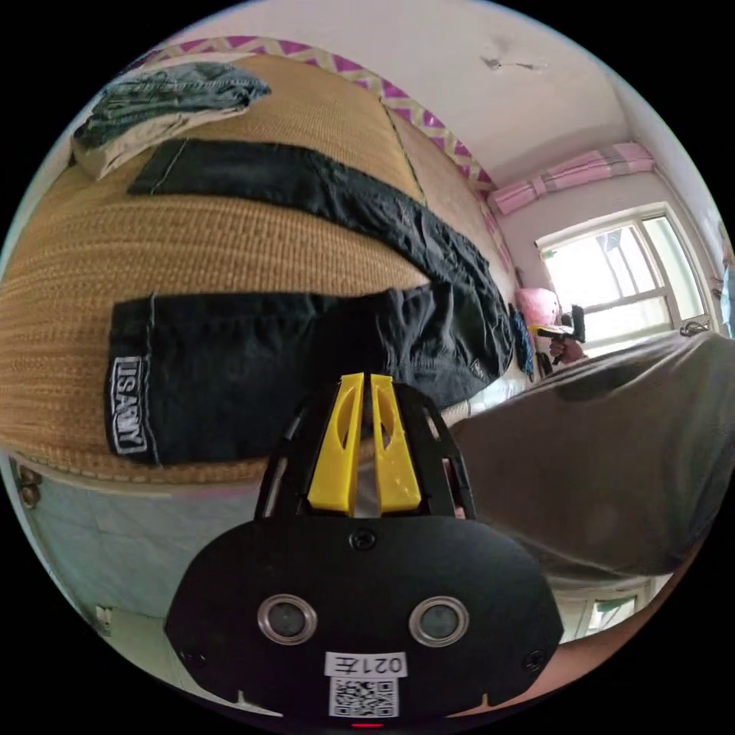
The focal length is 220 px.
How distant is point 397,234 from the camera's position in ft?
1.155

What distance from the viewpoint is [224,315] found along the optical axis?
174 mm

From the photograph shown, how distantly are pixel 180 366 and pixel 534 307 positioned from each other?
1583 millimetres

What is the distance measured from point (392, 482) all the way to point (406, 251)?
39.4cm

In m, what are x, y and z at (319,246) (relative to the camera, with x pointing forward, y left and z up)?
(0.250, 0.064, 0.167)

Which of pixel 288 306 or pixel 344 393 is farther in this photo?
pixel 288 306

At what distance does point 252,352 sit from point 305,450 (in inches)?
5.80

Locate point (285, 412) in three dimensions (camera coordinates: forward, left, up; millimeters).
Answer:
(200, 80, -37)

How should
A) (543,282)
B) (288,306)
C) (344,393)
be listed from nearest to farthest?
(344,393) → (288,306) → (543,282)

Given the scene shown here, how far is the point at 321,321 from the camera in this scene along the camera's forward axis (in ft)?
0.772

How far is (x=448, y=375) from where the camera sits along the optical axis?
384 mm

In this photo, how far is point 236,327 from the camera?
0.179 metres

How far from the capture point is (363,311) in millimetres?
265

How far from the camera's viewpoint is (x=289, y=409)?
0.202 meters

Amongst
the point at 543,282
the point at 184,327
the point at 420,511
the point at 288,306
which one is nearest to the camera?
the point at 420,511

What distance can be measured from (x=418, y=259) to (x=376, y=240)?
97 mm

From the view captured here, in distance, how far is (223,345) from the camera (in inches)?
6.71

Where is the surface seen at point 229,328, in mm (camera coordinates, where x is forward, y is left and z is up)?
(175, 130, 43)

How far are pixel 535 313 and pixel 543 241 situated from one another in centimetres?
97.3

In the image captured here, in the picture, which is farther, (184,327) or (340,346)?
(340,346)

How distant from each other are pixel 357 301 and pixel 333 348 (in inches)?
2.93

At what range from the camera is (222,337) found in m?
0.171

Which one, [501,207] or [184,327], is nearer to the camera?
[184,327]
